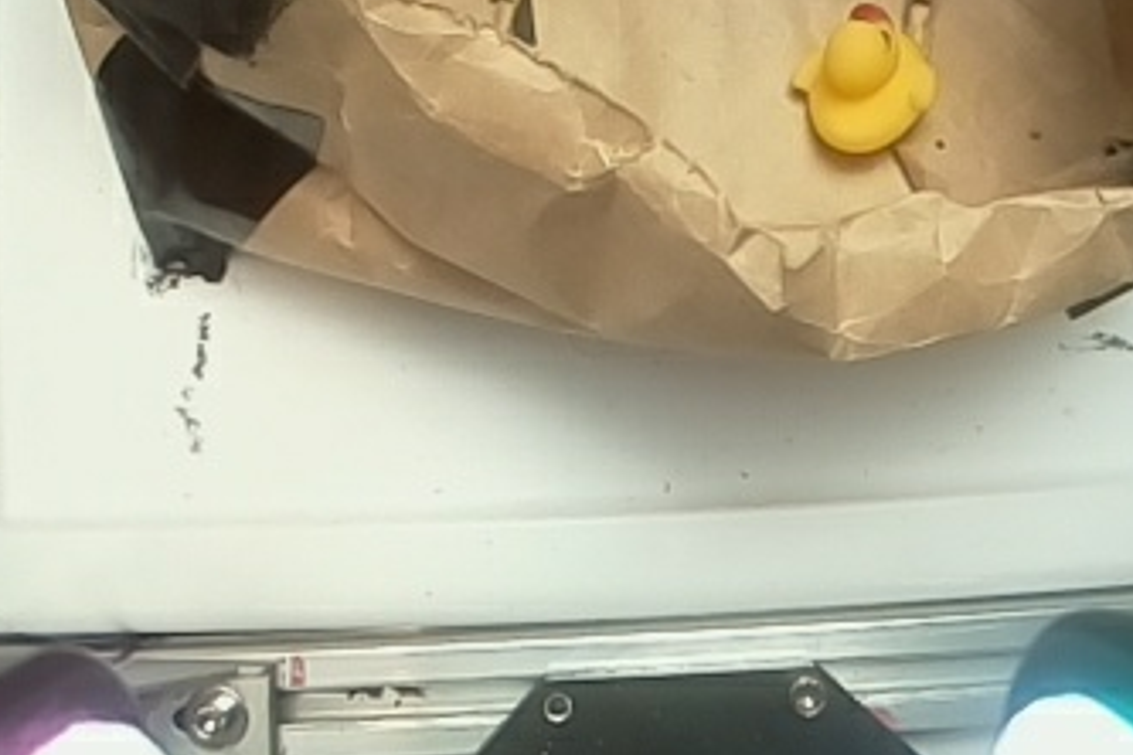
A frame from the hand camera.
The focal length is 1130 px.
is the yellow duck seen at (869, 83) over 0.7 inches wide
Yes.
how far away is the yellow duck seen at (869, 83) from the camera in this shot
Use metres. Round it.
0.28
